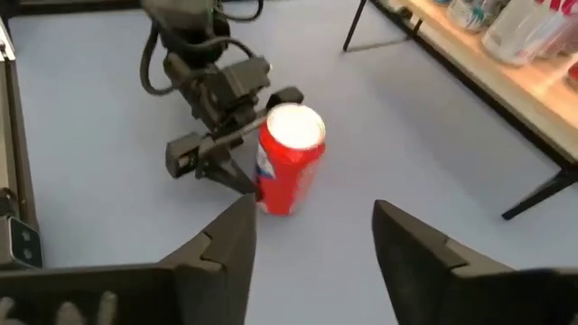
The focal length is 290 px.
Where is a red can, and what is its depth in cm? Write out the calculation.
Location: (292, 134)
Opposite edges: (257, 156), (318, 162)
Size in the image = √((318 - 257)² + (162 - 156)²) = 61 px
Real size ≈ 5.5 cm
Distance = focal length · real size / size in the image = 290 · 5.5 / 61 = 26.1 cm
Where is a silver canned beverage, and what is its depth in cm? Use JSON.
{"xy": [480, 16], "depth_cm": 38.9}
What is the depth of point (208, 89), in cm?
31.5
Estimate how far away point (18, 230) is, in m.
0.241
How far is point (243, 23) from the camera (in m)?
0.588
